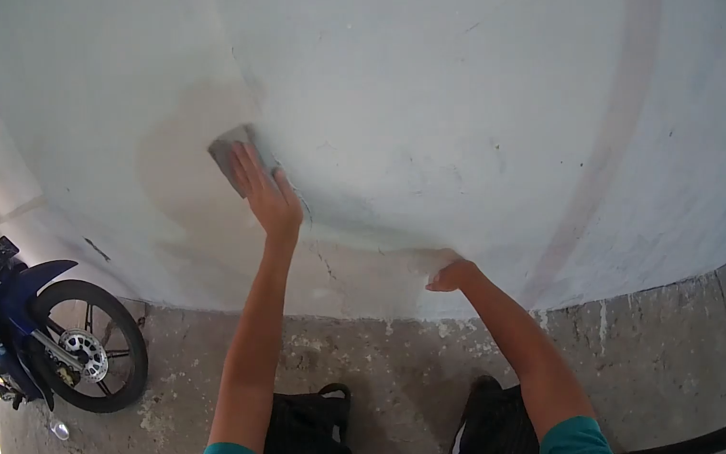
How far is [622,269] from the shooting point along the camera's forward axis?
59.1 centimetres

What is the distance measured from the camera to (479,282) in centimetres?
47.4

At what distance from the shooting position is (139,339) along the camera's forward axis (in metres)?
0.779

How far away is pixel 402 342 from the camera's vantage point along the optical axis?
0.819 meters

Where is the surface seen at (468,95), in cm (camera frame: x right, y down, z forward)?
(12.8, -15.8, 31.4)

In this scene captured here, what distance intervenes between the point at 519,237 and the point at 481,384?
0.452m

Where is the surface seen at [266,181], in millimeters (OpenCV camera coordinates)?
(-143, -68, 418)

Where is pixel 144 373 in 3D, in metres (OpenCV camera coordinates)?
(-0.822, 0.558, 0.778)

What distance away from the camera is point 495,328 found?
0.385 meters

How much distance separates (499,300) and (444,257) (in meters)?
0.192

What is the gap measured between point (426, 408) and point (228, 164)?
760mm

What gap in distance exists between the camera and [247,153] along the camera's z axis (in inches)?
15.50

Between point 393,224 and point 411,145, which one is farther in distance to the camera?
point 393,224

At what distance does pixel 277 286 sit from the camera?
39.2 centimetres

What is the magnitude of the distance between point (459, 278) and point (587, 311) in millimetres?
655

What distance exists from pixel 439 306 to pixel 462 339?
125 millimetres

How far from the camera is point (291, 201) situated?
43.3 cm

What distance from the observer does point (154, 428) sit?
659mm

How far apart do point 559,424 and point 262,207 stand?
48.2 centimetres
